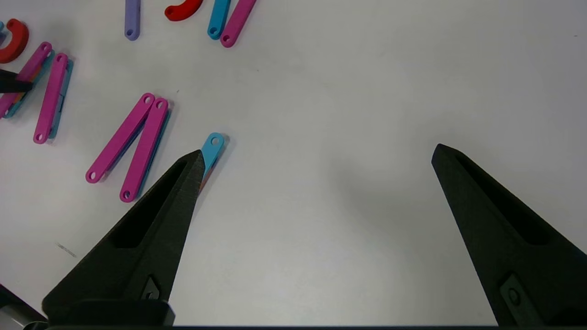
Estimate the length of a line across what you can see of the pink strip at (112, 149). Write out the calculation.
Physical size ≈ 13.0 cm
Edge pixels: (89, 182), (153, 95)
Size in pixels = √((153 − 89)² + (182 − 95)²) = 108 px
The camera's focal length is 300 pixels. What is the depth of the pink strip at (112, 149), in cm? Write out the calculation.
Distance = focal length × physical size / size in pixels = 300 × 13.0 / 108 = 36.1 cm
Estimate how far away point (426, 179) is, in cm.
28.8
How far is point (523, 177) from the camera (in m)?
0.272
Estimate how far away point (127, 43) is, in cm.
40.5
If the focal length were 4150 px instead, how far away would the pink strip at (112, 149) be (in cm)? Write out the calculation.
Distance = focal length × physical size / size in pixels = 4150 × 13.0 / 108 = 499.5 cm
